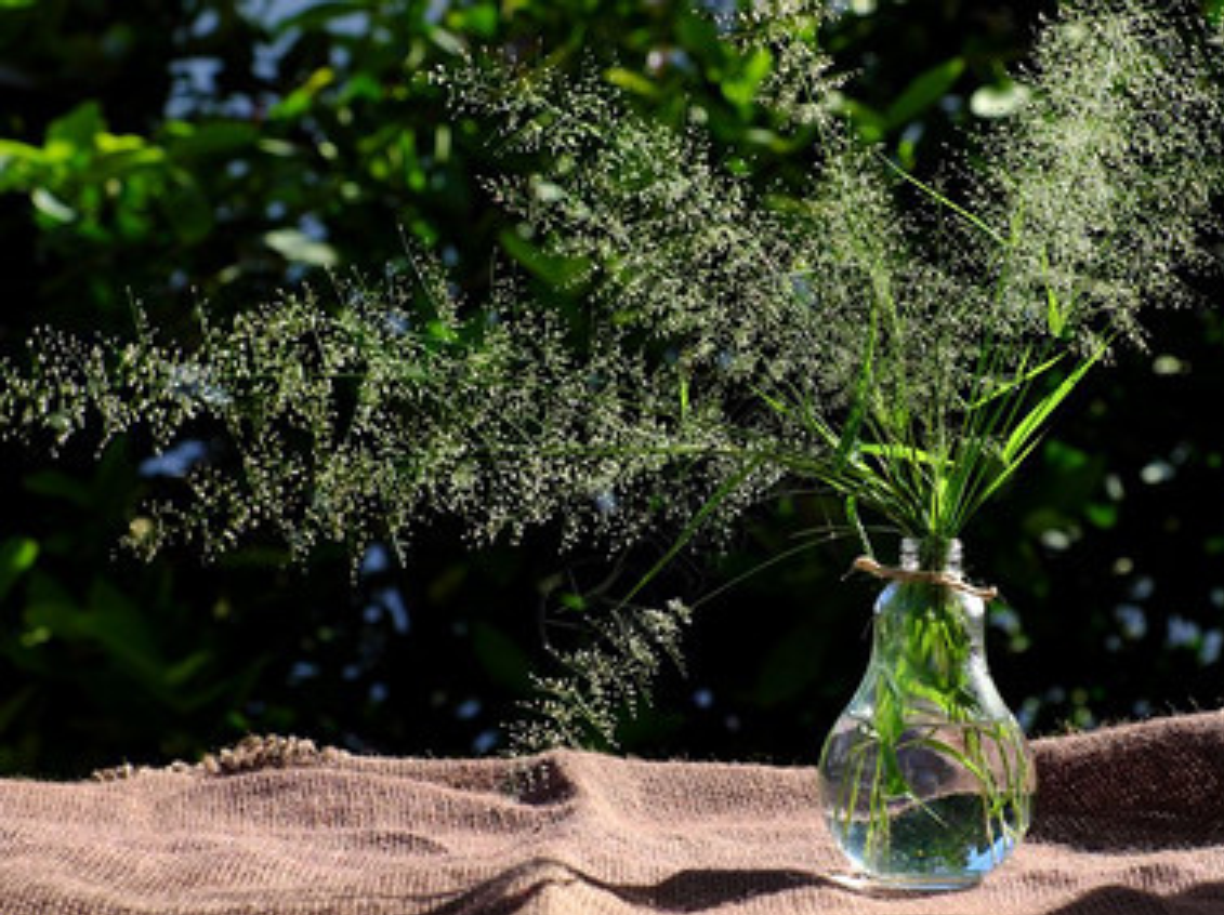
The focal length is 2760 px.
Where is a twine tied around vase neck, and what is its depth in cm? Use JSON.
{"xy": [923, 575], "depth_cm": 112.3}
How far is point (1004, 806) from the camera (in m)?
1.140
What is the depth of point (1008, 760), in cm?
113.1
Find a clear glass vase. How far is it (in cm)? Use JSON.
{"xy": [926, 741], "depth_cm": 111.5}
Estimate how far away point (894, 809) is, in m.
1.120
